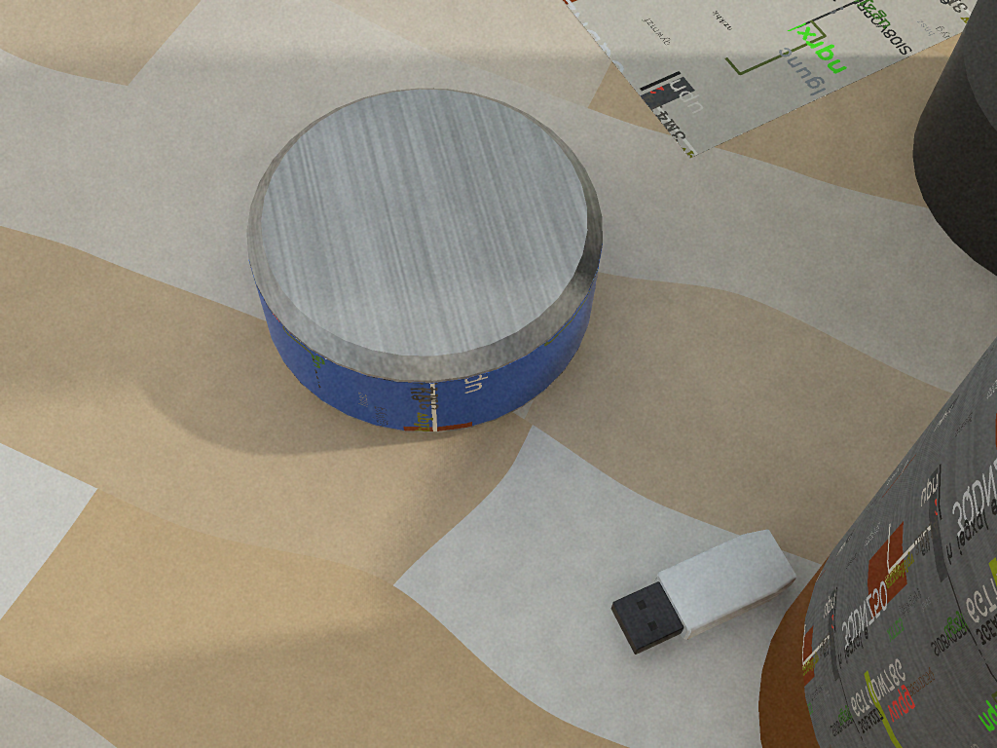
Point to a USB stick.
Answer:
[705, 591]

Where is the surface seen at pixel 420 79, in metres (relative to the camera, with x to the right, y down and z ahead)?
(-0.023, -0.086, 0.350)

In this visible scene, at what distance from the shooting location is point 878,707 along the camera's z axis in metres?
0.191

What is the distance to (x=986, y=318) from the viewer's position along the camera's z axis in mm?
315

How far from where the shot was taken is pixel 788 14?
1.197 ft

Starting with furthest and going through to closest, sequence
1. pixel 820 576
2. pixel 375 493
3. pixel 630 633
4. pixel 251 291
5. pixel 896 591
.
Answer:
pixel 251 291, pixel 375 493, pixel 630 633, pixel 820 576, pixel 896 591

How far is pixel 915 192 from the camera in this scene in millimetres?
334

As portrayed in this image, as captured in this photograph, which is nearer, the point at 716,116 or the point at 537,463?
the point at 537,463

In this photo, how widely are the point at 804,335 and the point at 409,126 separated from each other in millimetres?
114

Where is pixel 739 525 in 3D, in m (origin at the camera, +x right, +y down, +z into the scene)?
(0.057, 0.036, 0.286)

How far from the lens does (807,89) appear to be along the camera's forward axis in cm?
35.1

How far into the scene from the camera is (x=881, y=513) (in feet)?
0.639

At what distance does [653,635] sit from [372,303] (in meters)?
0.097

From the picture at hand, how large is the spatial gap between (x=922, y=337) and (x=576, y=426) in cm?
9.4

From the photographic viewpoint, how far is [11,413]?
296 millimetres

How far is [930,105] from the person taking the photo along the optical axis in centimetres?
33.1

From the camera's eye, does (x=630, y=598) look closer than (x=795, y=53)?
Yes

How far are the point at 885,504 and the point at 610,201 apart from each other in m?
0.156
